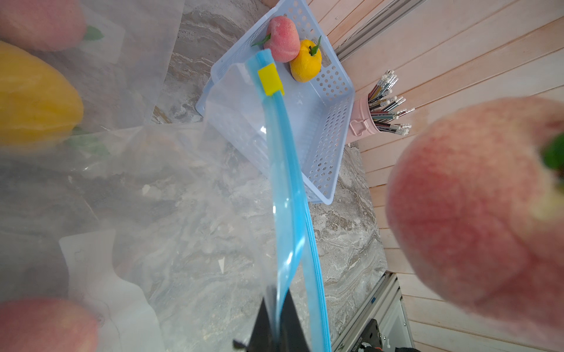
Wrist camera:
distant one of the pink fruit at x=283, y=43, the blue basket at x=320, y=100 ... blue basket
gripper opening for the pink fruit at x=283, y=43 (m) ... 0.058
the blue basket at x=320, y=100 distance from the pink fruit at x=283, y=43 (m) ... 0.190
